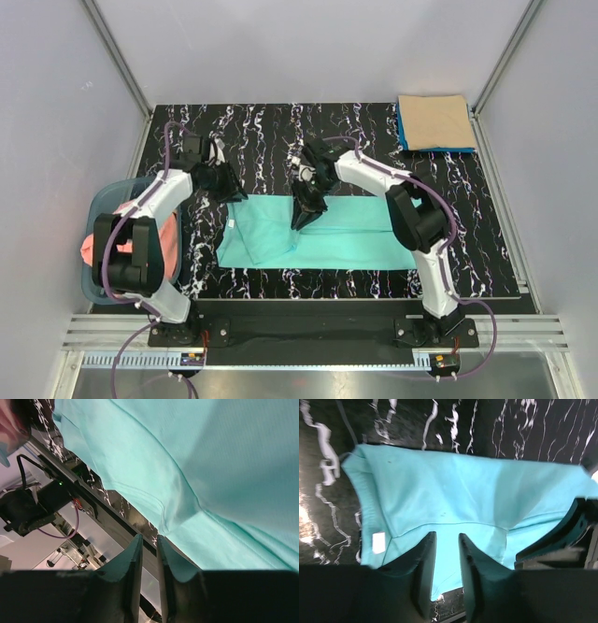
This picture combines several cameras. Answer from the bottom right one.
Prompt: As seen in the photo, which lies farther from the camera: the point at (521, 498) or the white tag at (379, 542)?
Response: The point at (521, 498) is the farther one.

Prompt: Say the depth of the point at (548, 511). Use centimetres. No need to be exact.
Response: I'd estimate 36 cm.

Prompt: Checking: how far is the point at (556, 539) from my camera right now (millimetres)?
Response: That's 221 mm.

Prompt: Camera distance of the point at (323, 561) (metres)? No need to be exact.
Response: Somewhere near 0.20 m.

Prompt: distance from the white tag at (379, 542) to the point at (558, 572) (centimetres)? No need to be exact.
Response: 20 cm

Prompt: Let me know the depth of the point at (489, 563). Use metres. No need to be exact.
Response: The depth is 0.08 m.

